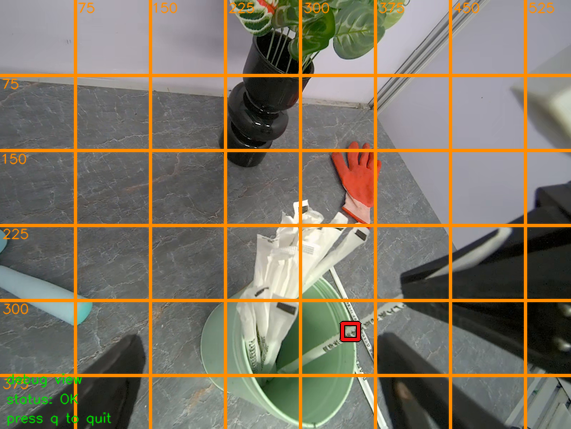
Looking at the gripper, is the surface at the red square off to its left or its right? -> Right
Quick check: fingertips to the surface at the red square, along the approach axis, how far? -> 5.0 cm
